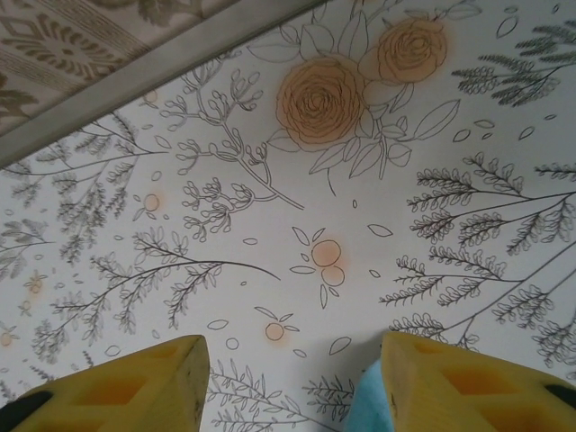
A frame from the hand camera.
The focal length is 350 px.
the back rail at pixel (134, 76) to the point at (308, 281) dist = 147 millimetres.
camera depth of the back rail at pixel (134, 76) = 193 millimetres.
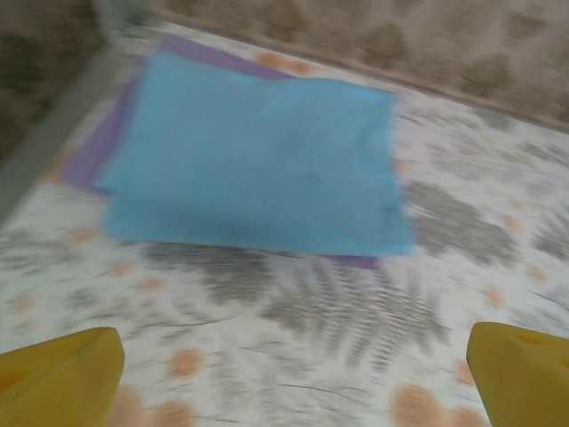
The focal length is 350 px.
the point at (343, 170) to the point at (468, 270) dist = 153 millimetres.
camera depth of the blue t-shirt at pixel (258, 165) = 301 millimetres.
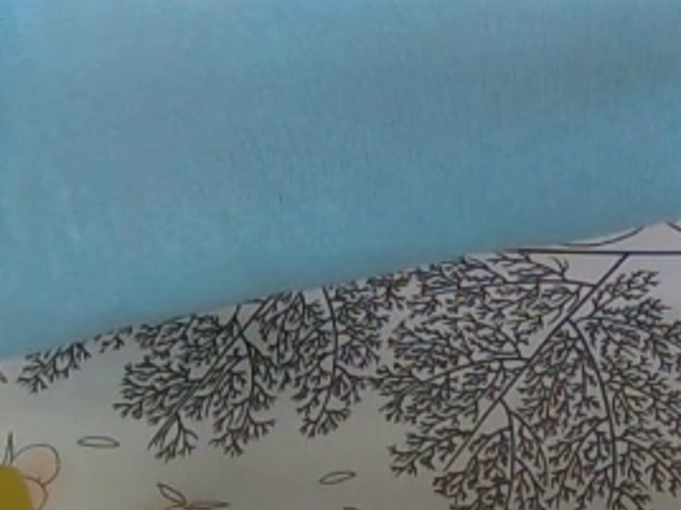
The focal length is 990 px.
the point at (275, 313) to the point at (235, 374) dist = 14 millimetres.
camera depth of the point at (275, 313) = 198 millimetres.
